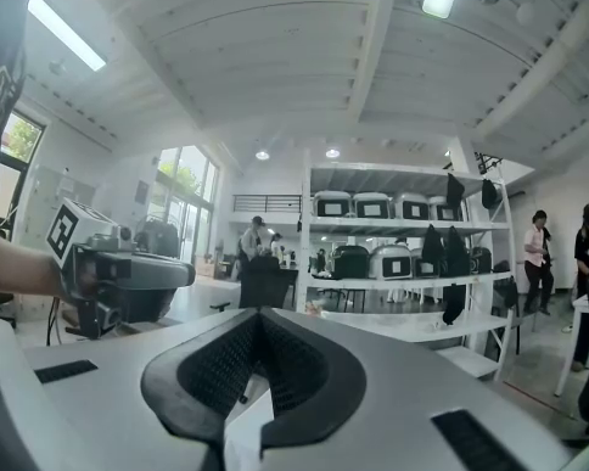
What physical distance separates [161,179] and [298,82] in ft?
12.224

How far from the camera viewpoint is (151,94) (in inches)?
53.79

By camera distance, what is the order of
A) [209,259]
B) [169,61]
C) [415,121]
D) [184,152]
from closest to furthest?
[169,61]
[415,121]
[184,152]
[209,259]

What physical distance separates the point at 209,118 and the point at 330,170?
1769mm

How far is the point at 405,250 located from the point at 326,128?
1.561 meters

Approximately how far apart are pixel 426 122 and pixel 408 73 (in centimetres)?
82.9

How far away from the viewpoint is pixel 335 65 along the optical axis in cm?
133.4

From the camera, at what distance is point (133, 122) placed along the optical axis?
5.598 feet

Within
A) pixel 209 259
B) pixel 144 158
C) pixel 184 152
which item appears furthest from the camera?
pixel 209 259

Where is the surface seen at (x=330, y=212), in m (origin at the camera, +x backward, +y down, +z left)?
(-1.367, -0.168, -0.268)

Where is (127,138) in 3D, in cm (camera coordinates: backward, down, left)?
(-199.6, -154.6, 265.9)

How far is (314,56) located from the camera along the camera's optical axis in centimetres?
124.9

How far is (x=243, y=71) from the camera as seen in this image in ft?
4.450

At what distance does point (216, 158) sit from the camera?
224.59 inches

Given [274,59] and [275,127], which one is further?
[275,127]

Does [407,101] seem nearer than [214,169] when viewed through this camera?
Yes

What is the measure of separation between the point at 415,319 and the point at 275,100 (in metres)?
2.675

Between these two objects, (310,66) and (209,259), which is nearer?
(310,66)

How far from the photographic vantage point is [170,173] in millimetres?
3846

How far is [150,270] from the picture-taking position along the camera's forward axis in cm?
14.8

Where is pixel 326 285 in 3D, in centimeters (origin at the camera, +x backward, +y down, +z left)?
(-121.8, 32.9, -21.5)

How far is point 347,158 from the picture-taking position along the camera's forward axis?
210.16 inches

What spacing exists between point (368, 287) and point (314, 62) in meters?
1.954
